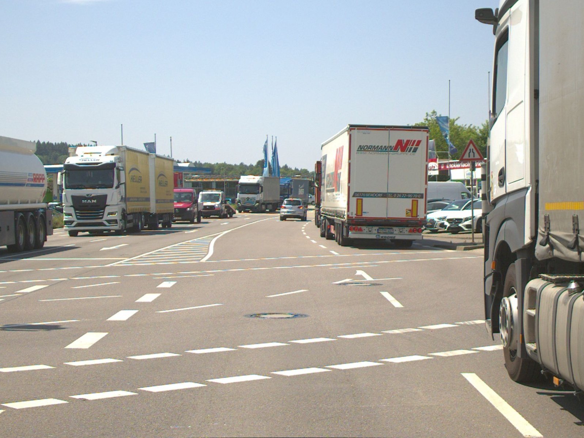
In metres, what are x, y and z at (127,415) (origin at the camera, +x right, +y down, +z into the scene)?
(-1.15, 1.37, 8.73)

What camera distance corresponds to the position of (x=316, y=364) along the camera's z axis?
11.6 metres

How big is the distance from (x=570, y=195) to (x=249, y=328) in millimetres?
7064

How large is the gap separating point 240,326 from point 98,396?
5428 mm

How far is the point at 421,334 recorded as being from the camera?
556 inches

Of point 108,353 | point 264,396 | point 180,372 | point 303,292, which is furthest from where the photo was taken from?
point 303,292

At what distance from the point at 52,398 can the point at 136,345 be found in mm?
3494

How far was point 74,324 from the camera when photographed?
1512 cm

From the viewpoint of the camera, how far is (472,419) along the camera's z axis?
8.66 metres

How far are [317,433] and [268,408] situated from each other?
3.13 feet

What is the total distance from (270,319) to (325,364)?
4.13 metres

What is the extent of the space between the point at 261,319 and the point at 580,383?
786 cm

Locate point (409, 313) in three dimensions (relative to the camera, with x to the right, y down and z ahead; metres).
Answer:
(1.55, 1.23, 16.49)

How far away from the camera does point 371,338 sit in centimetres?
1364

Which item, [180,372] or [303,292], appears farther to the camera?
[303,292]

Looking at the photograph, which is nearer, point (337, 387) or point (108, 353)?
point (337, 387)

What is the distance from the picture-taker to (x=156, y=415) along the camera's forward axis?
8727mm

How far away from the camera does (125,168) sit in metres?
55.0

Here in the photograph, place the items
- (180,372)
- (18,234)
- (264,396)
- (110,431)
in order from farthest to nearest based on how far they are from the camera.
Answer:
1. (18,234)
2. (180,372)
3. (264,396)
4. (110,431)

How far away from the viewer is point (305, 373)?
10.9 meters

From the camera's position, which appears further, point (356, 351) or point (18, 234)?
point (18, 234)

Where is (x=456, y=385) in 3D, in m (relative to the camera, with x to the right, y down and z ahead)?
(1.35, 1.36, 10.29)

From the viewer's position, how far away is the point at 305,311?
16.7 metres
